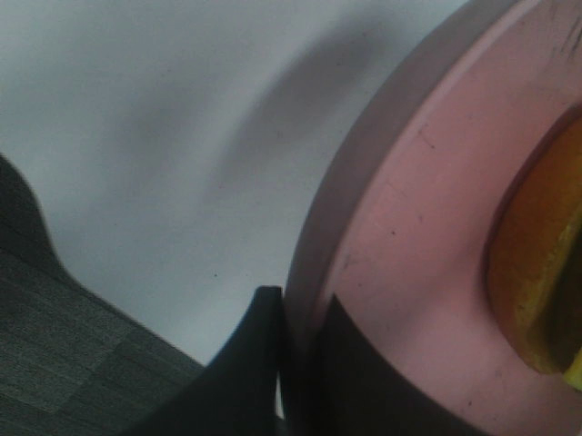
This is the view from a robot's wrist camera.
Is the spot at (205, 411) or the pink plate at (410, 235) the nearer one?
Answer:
The nearer one is the spot at (205, 411).
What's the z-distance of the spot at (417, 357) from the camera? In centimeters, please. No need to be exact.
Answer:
Maybe 14 cm.
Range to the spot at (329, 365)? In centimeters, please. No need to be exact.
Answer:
Maybe 8 cm.
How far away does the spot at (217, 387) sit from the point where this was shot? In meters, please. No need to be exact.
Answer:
The camera is 0.07 m from the spot at (217, 387).
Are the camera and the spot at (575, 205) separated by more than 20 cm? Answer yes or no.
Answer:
no
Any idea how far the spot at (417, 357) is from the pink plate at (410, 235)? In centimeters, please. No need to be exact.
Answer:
Around 4 cm.
